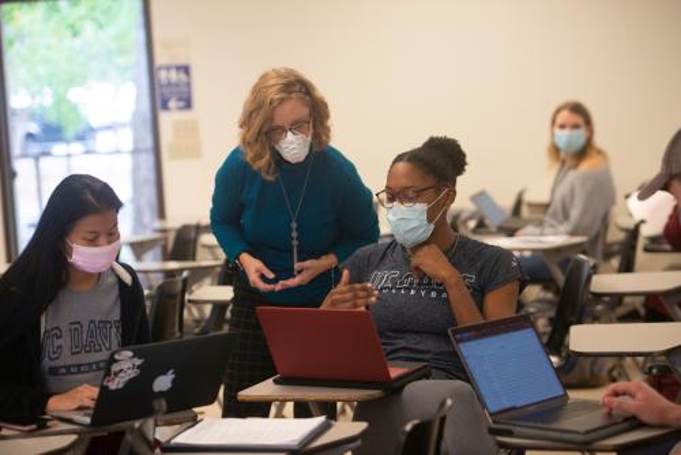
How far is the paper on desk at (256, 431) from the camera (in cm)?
221.7
